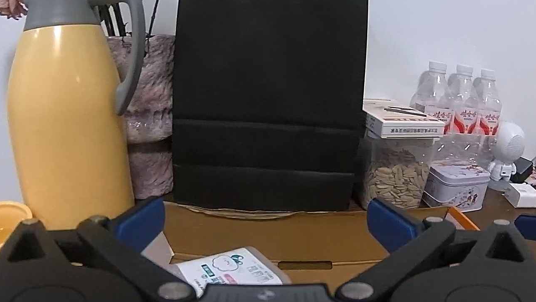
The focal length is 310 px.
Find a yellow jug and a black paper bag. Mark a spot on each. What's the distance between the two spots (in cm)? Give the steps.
Yellow jug: at (66, 117), depth ≈ 24.5 cm
Black paper bag: at (271, 92), depth ≈ 40.2 cm
Offset in the image plane ≈ 19.5 cm
Depth offset = 40.2 - 24.5 = 15.7 cm
Distance = √(offset in the image plane² + depth offset²) = √(19.5² + 15.7²) = 25.0 cm
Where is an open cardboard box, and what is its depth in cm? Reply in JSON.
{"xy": [266, 236], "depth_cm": 30.4}
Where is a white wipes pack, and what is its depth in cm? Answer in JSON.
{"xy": [233, 270], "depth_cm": 19.7}
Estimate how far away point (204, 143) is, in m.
0.42
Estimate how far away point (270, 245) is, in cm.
30.7
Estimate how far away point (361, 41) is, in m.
0.37
